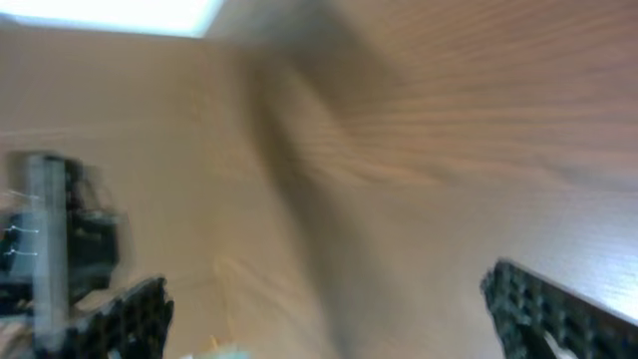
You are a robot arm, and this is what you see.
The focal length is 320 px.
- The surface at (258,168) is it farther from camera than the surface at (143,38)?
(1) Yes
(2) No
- 2
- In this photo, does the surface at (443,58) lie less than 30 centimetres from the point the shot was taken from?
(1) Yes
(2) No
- 1
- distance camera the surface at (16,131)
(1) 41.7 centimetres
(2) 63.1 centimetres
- 2
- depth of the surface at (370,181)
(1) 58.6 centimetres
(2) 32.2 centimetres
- 2
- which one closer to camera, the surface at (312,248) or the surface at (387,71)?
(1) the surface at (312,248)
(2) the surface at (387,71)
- 2
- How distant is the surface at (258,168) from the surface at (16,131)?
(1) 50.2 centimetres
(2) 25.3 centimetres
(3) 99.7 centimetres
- 1
